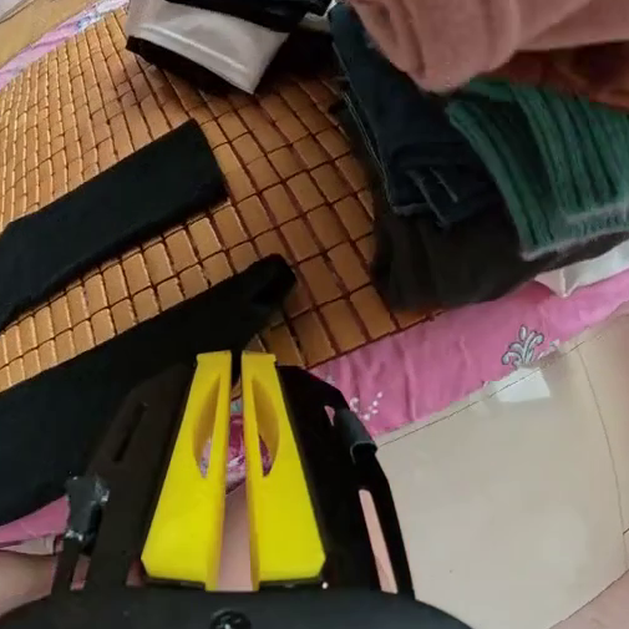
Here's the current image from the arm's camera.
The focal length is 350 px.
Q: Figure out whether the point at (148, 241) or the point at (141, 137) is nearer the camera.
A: The point at (148, 241)
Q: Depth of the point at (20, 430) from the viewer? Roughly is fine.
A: About 23 centimeters
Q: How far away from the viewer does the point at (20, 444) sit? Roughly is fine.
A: About 23 centimeters
